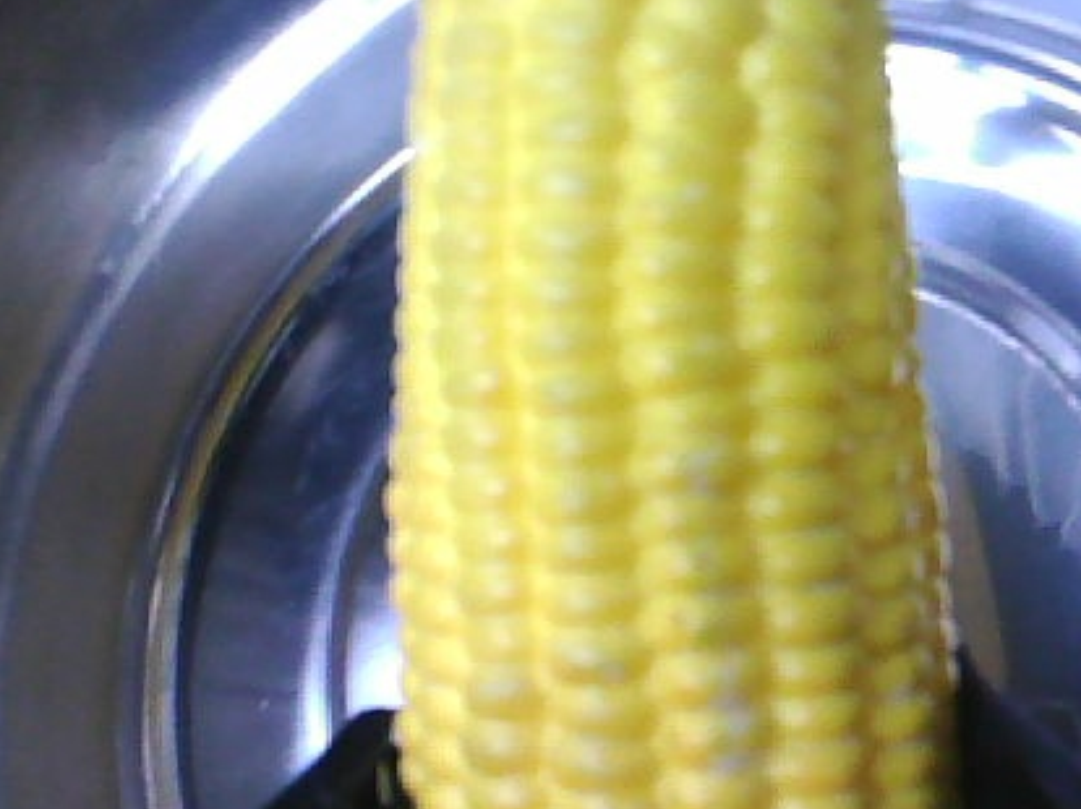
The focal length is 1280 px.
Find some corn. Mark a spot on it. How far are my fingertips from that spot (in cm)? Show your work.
Where the fingertips would meet: pixel (691, 797), depth ≈ 11.7 cm
Corn: pixel (661, 502), depth ≈ 8.6 cm
Ahead = object depth - fingertip depth = 8.6 - 11.7 = -3.1 cm
Right of the fingertips ≈ -0.3 cm
Down from the fingertips ≈ -2.8 cm
Straight-line distance = sqrt(ahead^2 + right^2 + down^2) = sqrt((-3.1)^2 + (-0.3)^2 + (-2.8)^2) = 4.2 cm
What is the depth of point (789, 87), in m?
0.09
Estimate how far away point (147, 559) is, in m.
0.18
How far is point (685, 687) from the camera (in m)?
0.09
